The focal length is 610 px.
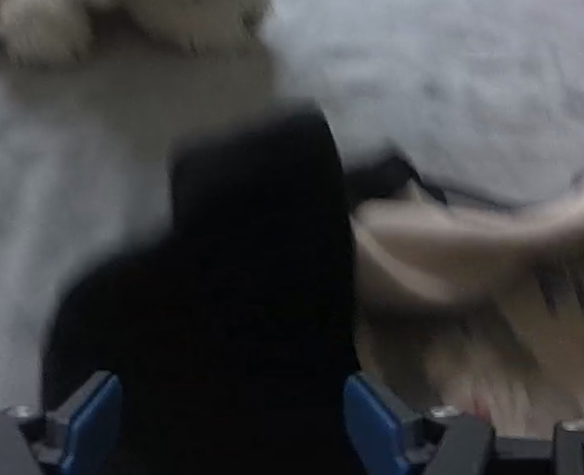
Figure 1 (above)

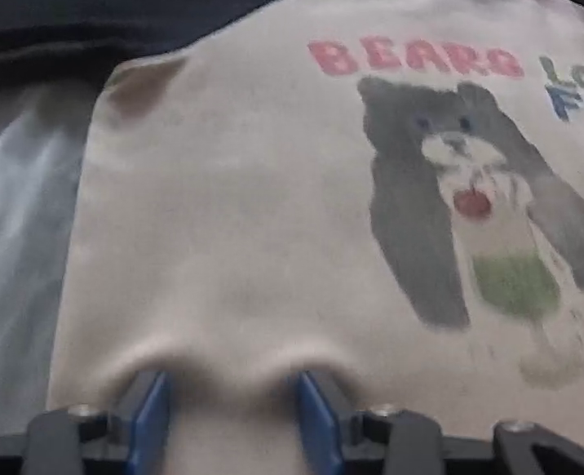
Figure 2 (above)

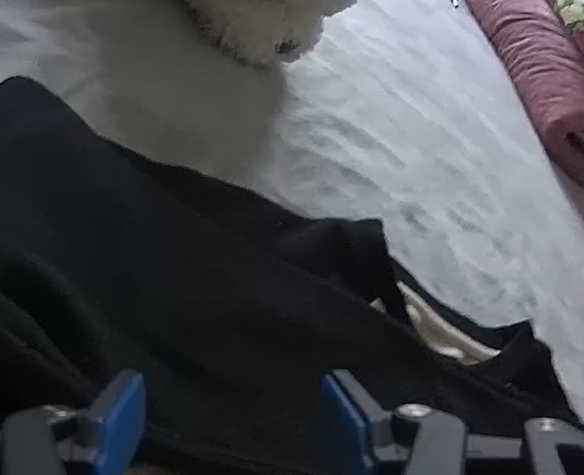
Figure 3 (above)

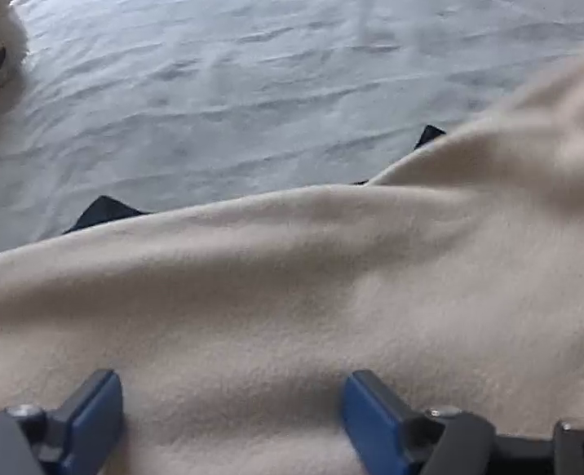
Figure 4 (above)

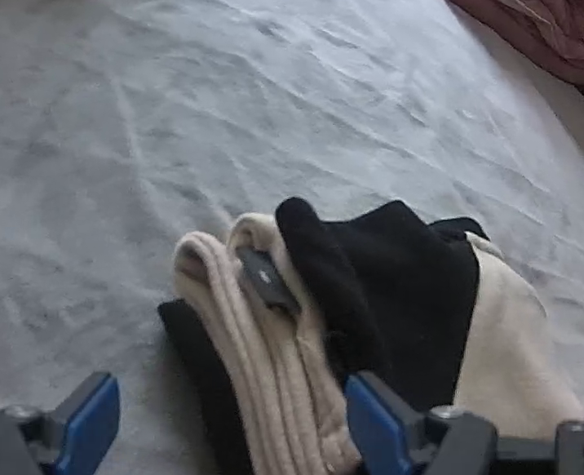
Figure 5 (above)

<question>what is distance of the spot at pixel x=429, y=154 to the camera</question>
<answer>44.8 cm</answer>
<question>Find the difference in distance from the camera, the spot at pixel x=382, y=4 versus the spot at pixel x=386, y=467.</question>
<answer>49.8 cm</answer>
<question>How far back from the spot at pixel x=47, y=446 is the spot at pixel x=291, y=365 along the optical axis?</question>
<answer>8.1 cm</answer>
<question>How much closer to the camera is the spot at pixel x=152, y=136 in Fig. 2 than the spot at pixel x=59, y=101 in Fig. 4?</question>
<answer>14.3 cm</answer>
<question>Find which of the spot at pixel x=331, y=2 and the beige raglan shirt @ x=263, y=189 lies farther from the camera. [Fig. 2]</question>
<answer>the spot at pixel x=331, y=2</answer>
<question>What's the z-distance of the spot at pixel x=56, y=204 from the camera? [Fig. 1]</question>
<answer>28.9 cm</answer>
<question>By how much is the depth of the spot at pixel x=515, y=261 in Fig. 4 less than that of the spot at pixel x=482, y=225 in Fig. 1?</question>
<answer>9.4 cm</answer>
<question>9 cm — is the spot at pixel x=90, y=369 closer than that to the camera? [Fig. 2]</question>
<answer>no</answer>
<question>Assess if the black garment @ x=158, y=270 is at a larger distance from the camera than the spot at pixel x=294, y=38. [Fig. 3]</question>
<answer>no</answer>
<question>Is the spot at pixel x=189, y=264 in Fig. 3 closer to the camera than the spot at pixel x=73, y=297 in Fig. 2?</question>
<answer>no</answer>
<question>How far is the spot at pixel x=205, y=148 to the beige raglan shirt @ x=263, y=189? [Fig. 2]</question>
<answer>2.8 cm</answer>
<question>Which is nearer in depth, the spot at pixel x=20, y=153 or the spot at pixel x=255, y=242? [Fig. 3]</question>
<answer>the spot at pixel x=20, y=153</answer>
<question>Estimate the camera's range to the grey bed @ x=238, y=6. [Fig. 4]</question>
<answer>49.5 cm</answer>
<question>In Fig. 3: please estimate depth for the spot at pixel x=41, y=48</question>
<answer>26.0 cm</answer>
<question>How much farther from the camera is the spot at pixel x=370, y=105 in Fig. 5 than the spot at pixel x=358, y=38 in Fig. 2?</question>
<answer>15.3 cm</answer>
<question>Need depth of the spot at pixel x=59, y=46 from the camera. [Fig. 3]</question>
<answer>27.1 cm</answer>
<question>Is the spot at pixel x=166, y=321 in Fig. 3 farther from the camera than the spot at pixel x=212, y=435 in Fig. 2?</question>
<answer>yes</answer>
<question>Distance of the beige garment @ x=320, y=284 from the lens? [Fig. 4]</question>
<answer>18.7 cm</answer>
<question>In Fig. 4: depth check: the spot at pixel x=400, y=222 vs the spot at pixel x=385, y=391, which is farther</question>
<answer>the spot at pixel x=400, y=222</answer>
